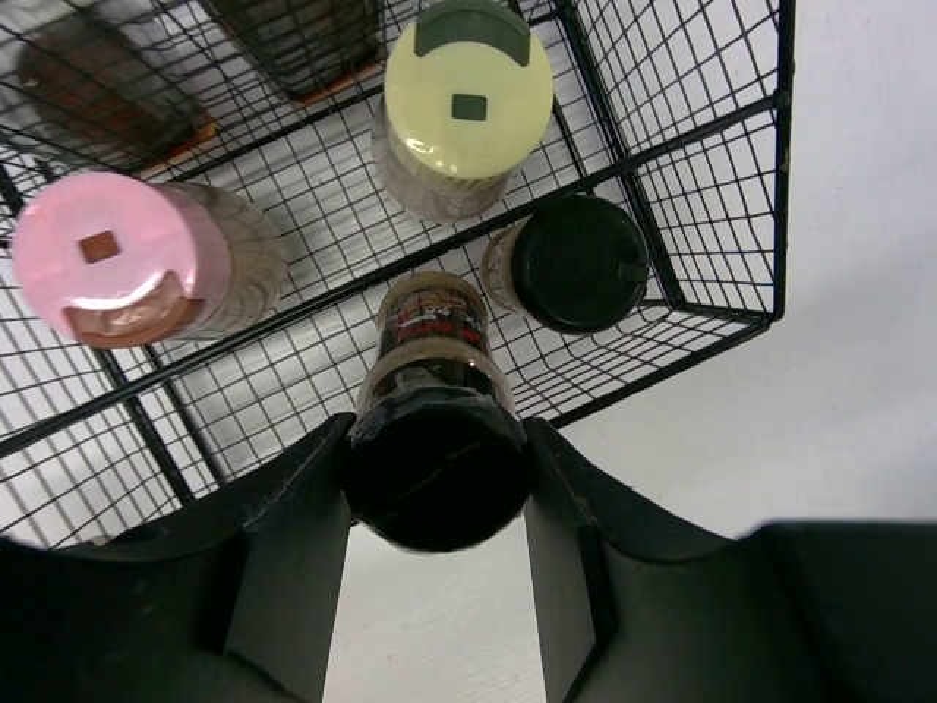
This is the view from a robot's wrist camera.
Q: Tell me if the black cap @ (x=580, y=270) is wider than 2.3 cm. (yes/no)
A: Yes
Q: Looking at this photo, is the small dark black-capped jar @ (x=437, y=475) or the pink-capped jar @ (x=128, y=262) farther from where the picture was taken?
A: That's the pink-capped jar.
